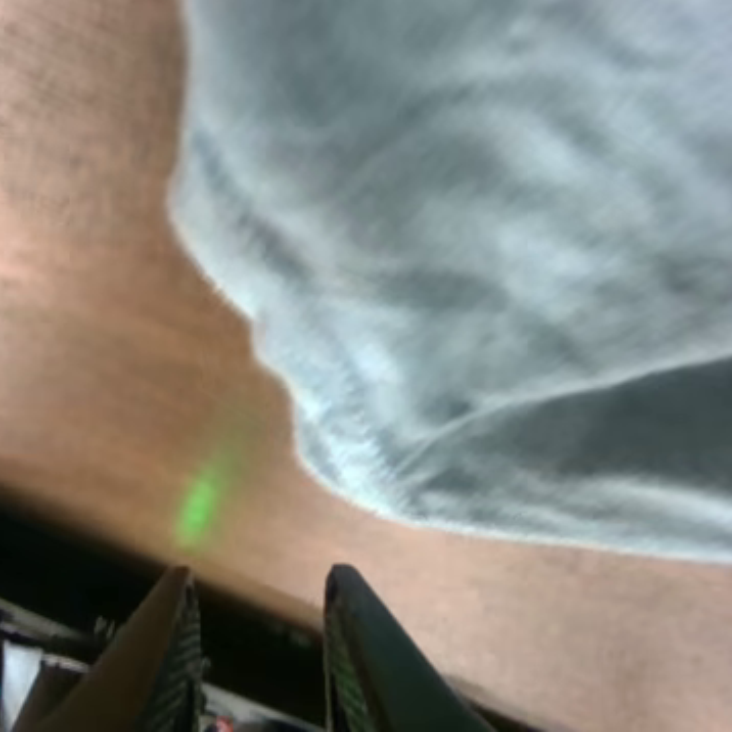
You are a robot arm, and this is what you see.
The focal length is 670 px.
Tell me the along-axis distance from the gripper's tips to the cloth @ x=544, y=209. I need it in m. 0.010
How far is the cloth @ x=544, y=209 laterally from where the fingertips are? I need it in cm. right by 3.5
